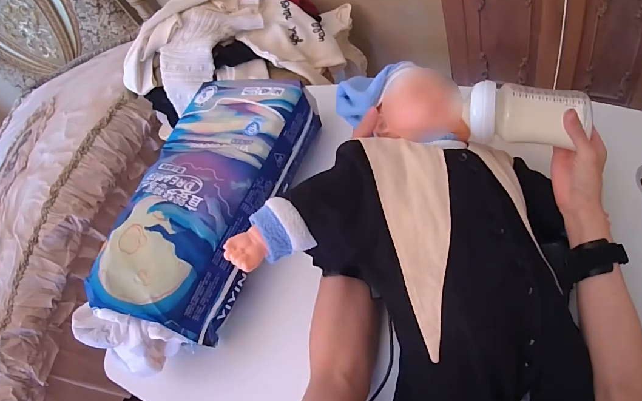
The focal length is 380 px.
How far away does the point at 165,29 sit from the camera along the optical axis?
925 mm

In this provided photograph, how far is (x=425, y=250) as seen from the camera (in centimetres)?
32.1

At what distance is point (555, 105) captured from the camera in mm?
317

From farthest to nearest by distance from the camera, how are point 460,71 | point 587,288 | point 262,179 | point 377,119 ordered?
point 460,71
point 262,179
point 377,119
point 587,288

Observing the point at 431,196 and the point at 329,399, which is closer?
the point at 329,399

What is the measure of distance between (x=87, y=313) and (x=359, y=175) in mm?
377

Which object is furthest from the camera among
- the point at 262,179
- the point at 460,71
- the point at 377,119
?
the point at 460,71

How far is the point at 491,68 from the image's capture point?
4.101ft

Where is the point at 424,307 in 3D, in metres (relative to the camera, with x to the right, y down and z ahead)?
(0.086, 0.089, 0.296)

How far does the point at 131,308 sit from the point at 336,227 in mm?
257

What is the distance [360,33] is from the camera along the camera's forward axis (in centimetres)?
134.4

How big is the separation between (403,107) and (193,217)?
279 millimetres

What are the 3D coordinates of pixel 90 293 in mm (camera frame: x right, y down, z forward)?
(-290, 107, 390)

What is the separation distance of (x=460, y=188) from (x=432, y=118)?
4.12 inches

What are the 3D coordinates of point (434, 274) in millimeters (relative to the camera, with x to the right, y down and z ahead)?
(96, 62, 303)

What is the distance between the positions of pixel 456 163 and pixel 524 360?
0.663ft

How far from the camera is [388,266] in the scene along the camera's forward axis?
33.1cm

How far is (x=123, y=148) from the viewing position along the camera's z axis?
4.124 ft

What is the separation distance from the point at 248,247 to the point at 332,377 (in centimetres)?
15.1

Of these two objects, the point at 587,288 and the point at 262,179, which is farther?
the point at 262,179

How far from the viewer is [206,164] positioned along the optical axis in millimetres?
475

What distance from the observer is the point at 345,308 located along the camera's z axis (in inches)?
14.86

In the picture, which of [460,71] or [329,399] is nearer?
[329,399]
